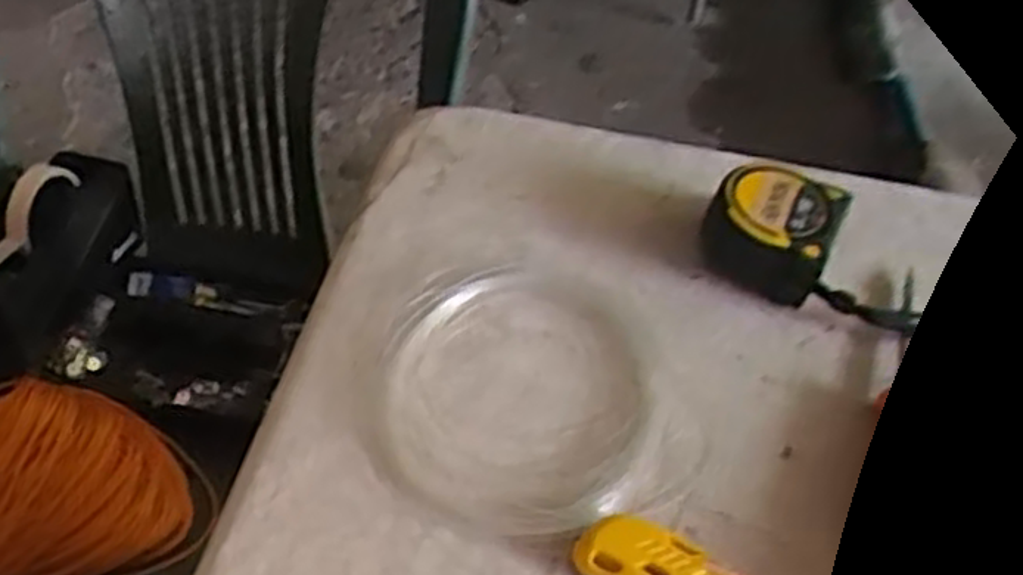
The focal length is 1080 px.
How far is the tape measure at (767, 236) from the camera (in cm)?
56.8
